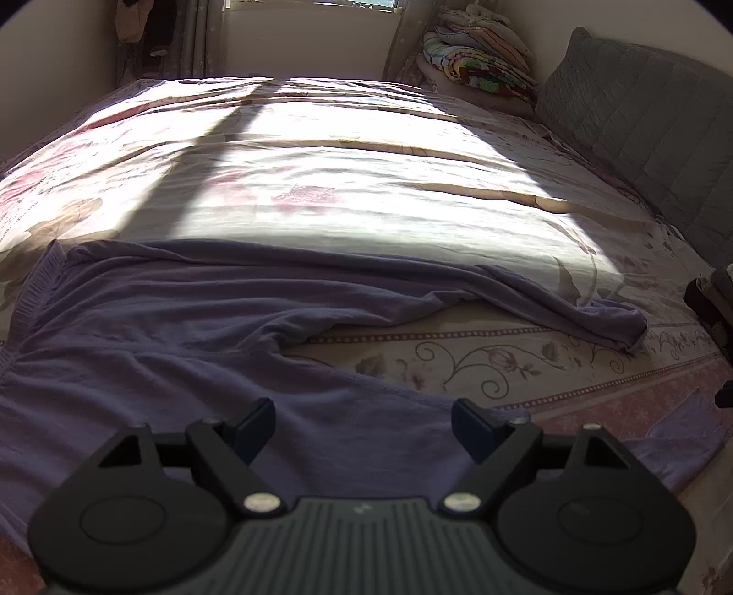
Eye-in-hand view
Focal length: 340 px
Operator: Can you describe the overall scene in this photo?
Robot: A purple long-sleeved garment is spread out on a bed covered with a floral sheet, with a dark two-fingered gripper in the foreground. Bright sunlight falls across the far part of the bed, while the near part is in shade. Folded bedding, a padded headboard and curtains by a window are in the background.
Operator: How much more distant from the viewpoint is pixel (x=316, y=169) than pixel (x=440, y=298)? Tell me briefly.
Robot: 16.5 centimeters.
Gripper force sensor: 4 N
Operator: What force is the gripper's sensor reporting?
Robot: 4 N
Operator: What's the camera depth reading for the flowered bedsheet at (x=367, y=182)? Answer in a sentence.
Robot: I'd estimate 42.4 centimeters.
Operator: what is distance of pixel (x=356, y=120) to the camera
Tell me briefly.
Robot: Looks like 68.8 centimeters.
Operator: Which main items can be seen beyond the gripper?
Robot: A bed with a patterned sheet, a purple long-sleeved garment, folded bedding, a headboard, curtains and a window
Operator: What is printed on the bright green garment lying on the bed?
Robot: The garment is purple, not green, and no print is visible on it
